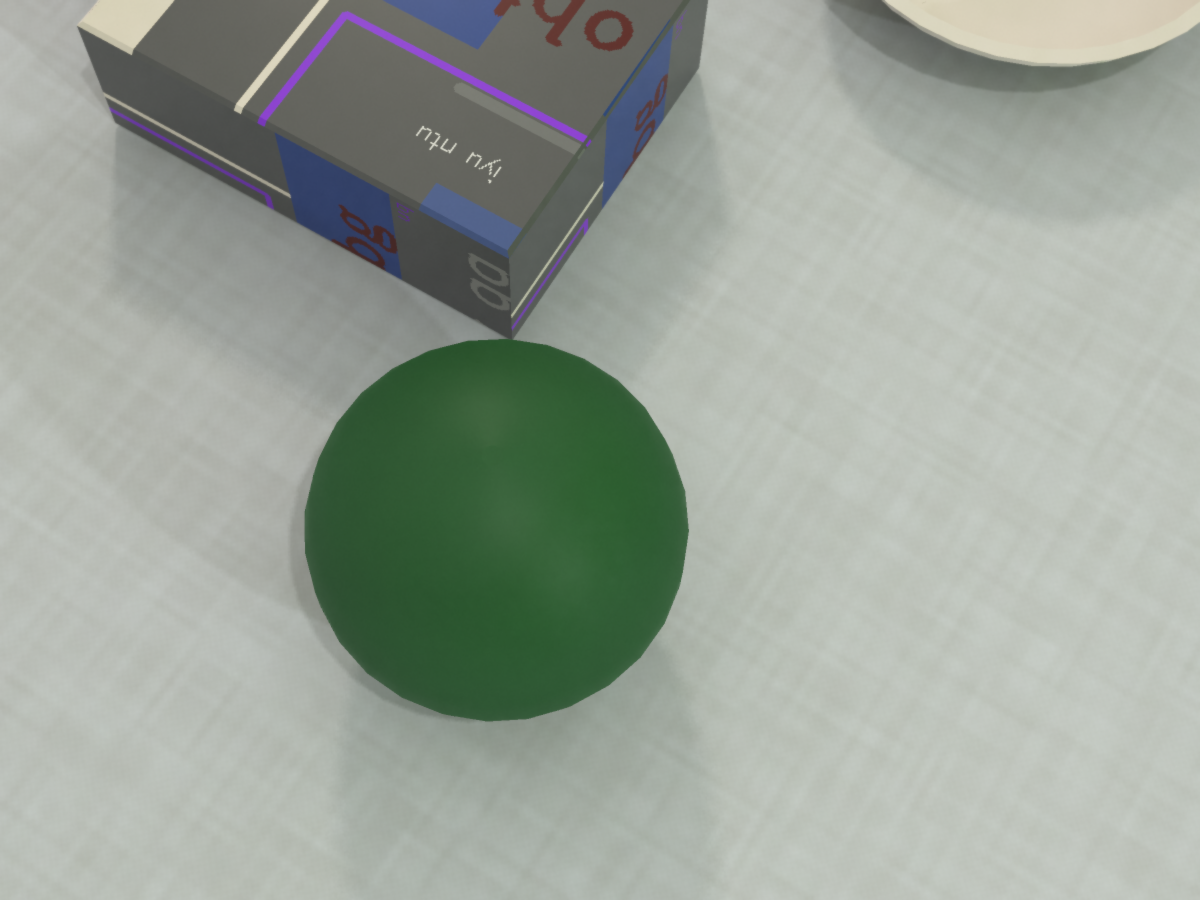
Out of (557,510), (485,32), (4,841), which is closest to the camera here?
(557,510)

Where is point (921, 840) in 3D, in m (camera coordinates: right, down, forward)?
(0.050, 0.061, 0.281)

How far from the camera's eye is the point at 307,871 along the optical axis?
10.91 inches

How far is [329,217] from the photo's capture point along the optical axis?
31.0cm

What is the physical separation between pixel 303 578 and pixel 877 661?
3.71 inches

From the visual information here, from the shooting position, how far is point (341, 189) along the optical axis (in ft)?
0.977

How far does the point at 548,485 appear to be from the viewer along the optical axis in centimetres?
24.3

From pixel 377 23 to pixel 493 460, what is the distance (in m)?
0.096

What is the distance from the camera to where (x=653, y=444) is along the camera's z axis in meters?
0.258

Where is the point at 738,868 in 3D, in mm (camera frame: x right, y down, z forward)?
(21, 65, 279)

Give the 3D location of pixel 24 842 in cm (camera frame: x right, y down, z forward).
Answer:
(-8.8, 6.0, 27.7)

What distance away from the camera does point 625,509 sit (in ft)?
0.814

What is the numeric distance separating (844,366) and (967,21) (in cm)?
7.4

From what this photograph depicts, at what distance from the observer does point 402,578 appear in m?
0.244

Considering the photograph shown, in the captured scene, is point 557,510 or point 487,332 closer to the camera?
point 557,510

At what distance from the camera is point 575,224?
0.311 m

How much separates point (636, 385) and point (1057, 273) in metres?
0.078

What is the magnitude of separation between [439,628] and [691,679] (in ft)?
0.197

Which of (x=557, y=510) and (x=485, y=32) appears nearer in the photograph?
(x=557, y=510)

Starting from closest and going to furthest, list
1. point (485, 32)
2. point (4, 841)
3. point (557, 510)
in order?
point (557, 510)
point (4, 841)
point (485, 32)

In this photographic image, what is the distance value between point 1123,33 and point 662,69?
0.087 m

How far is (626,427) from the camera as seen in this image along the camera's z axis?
0.834 feet
